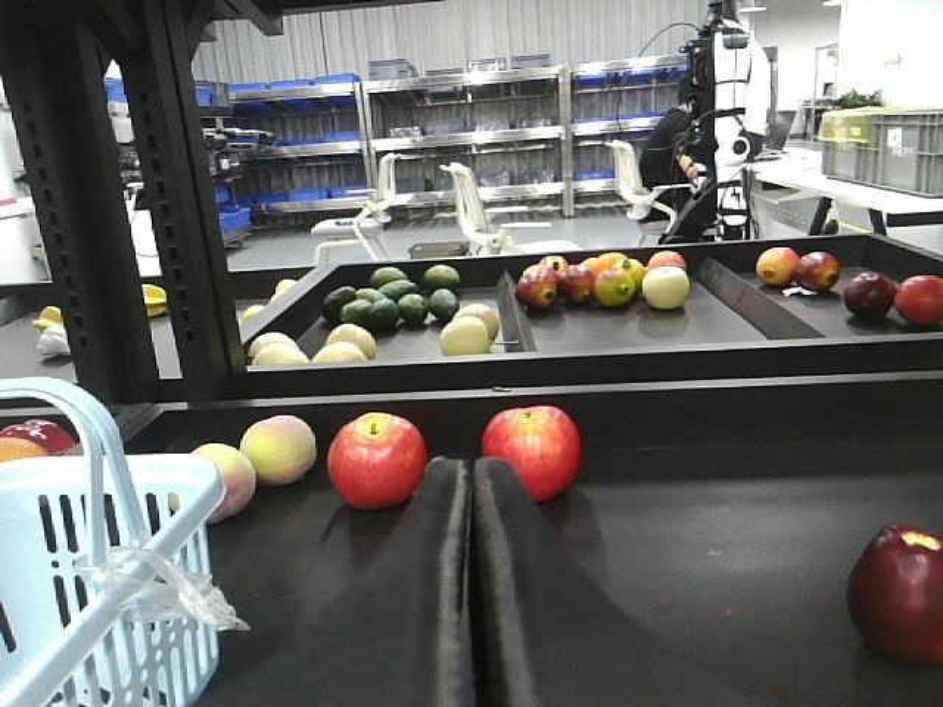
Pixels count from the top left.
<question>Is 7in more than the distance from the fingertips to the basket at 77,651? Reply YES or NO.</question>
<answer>NO</answer>
